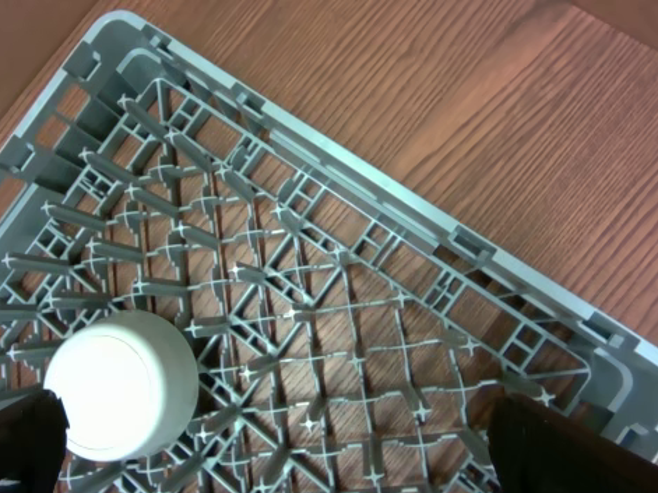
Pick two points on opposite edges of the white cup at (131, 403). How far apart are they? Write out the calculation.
Actual span ≈ 10.4 cm
Endpoints: (100, 320), (150, 453)
Span in pixels = √((150 - 100)² + (453 - 320)²) = 142 px
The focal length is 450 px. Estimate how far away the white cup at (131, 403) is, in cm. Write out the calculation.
Distance from the camera = focal length · actual span / span in pixels = 450 · 10.4 / 142 = 33.0 cm
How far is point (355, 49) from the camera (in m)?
0.430
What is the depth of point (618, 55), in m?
0.387
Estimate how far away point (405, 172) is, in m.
0.406
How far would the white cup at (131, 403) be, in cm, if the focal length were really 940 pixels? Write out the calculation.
Distance from the camera = focal length · actual span / span in pixels = 940 · 10.4 / 142 = 68.8 cm
